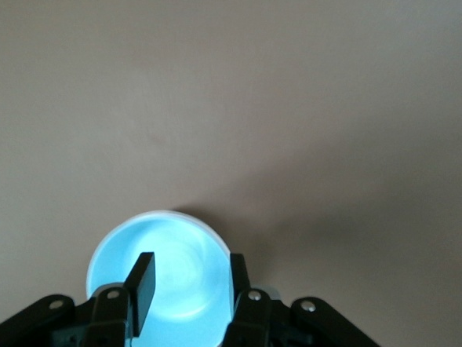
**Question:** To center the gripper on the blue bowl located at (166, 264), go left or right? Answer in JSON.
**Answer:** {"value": "left"}

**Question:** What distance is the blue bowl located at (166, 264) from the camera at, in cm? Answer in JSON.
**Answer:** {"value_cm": 27.9}

